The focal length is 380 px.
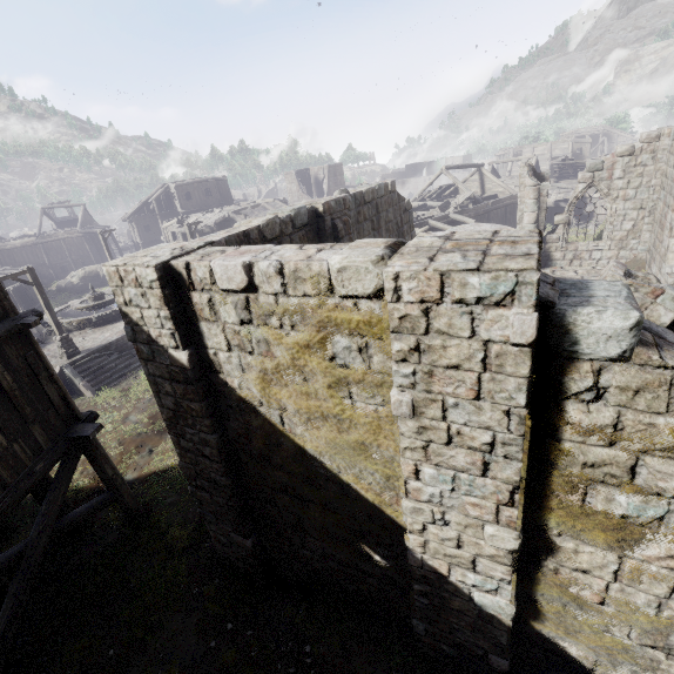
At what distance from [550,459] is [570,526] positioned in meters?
0.94

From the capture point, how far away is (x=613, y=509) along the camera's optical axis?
4014 millimetres

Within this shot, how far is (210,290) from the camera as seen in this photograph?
17.2 ft

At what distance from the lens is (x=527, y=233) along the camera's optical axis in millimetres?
3866

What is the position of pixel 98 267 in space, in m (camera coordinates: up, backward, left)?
(7.47, -39.04, 25.46)

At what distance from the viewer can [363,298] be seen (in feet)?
13.7

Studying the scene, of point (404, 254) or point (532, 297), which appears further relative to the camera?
point (404, 254)

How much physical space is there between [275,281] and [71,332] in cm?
2381

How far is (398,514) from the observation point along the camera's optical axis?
5.48 meters

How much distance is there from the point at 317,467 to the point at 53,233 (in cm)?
5475

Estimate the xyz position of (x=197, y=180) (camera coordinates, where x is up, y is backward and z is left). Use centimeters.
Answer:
(1812, -4251, 1608)

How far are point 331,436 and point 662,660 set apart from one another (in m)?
4.67

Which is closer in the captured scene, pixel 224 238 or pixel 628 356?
pixel 628 356

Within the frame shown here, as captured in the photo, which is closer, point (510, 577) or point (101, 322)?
point (510, 577)

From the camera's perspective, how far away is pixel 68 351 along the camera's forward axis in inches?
741

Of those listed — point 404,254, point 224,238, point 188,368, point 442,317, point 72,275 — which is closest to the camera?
point 442,317

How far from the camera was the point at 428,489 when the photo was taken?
4.58 metres

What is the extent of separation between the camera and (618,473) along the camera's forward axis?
382 centimetres

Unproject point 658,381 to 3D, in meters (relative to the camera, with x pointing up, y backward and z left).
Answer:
(-0.37, -3.29, -2.72)

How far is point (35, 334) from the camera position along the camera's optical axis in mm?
22274

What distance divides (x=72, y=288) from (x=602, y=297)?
46.4 meters

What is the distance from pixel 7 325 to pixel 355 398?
7.32 meters

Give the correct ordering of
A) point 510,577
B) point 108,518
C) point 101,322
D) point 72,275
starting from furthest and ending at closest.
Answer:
point 72,275 > point 101,322 > point 108,518 > point 510,577
